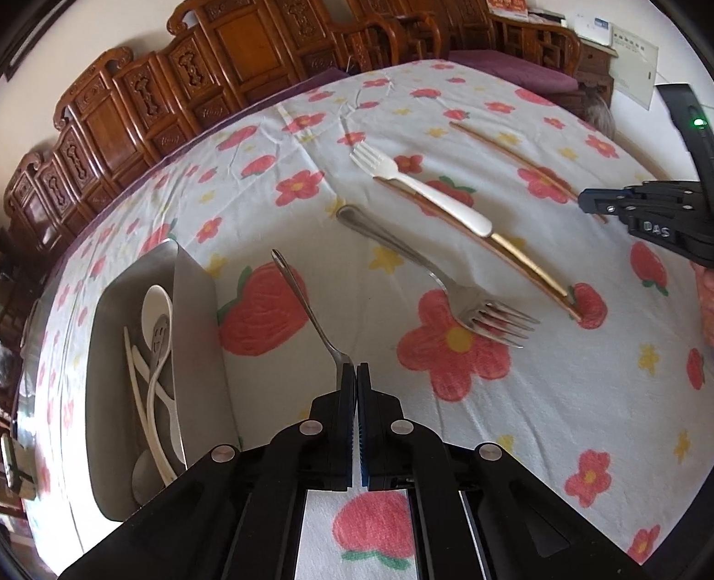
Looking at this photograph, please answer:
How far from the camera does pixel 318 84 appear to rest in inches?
31.50

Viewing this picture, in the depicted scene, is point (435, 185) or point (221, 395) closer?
point (221, 395)

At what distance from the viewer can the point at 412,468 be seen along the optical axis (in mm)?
61

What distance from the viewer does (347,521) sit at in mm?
113

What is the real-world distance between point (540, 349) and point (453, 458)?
0.358 ft

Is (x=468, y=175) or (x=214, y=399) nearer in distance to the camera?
(x=214, y=399)

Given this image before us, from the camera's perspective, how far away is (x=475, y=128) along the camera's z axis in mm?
272

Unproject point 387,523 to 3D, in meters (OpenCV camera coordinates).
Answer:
(0.016, 0.121, 0.109)

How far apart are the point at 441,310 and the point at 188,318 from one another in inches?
6.39

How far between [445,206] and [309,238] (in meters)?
0.111

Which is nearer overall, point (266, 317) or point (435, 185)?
point (266, 317)

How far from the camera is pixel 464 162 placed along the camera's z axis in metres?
0.239

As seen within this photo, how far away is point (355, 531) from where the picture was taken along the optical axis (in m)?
0.109

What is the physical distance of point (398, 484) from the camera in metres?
0.062

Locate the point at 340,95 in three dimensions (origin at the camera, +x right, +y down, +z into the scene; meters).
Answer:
(-0.029, -0.342, 0.409)

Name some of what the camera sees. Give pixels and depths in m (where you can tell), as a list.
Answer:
- slim stainless-steel spoon [310,306]: 0.190 m
- steel fork [447,283]: 0.176 m
- steel organizer tray [99,357]

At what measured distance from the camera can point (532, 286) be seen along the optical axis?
6.31 inches

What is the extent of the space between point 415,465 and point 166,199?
0.484m
